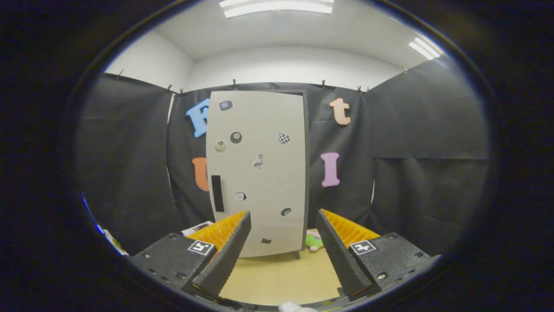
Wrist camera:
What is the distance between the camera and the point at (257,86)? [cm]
105.5 cm
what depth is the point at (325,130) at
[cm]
107.3 cm
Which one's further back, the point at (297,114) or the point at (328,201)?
The point at (328,201)
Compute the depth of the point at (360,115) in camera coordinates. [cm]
110.1 cm
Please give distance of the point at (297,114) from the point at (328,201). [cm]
89.2 cm
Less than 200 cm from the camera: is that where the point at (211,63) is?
Yes
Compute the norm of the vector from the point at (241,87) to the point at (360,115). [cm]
110.9 cm
